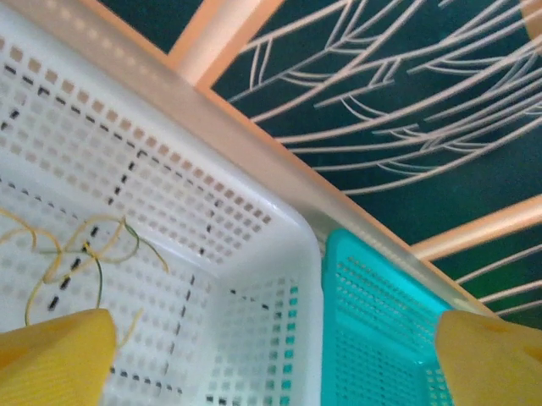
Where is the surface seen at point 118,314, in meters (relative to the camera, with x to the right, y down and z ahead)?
(-0.117, 0.085, 0.258)

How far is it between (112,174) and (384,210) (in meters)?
0.28

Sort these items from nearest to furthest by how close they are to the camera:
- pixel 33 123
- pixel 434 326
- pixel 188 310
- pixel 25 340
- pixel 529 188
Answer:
pixel 25 340 → pixel 33 123 → pixel 188 310 → pixel 529 188 → pixel 434 326

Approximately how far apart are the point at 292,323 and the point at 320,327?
22 mm

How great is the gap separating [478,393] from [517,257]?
0.43 meters

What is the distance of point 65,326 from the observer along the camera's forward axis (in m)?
0.08

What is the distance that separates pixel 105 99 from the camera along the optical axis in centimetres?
22.7

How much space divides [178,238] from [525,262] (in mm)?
424

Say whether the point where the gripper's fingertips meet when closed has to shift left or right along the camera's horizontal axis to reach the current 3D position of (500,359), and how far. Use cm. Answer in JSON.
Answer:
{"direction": "right", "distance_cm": 4.7}

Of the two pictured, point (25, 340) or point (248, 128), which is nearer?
point (25, 340)

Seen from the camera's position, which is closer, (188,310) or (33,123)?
(33,123)

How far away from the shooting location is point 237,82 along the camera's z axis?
11.06 inches

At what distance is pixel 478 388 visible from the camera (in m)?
0.08

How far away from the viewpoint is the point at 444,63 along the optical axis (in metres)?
0.25

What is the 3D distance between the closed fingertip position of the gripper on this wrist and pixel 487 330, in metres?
0.05

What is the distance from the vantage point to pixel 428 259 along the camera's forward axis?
0.44m

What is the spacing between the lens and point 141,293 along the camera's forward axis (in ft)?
0.91

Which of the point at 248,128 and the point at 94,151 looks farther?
the point at 248,128

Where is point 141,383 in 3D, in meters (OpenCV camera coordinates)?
(-0.095, 0.134, 0.248)

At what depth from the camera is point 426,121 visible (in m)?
0.29

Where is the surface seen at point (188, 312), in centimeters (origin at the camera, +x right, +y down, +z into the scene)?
(-7.2, 9.6, 29.9)

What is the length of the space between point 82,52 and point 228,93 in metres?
0.12

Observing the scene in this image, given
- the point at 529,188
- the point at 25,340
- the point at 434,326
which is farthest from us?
the point at 434,326

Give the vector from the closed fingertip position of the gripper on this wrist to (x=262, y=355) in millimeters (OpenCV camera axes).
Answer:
(-7, 82, 164)

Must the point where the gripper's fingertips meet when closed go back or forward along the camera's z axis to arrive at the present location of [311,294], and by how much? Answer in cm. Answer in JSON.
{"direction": "forward", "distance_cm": 17.9}

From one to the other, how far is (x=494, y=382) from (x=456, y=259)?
0.41m

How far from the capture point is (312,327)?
254 millimetres
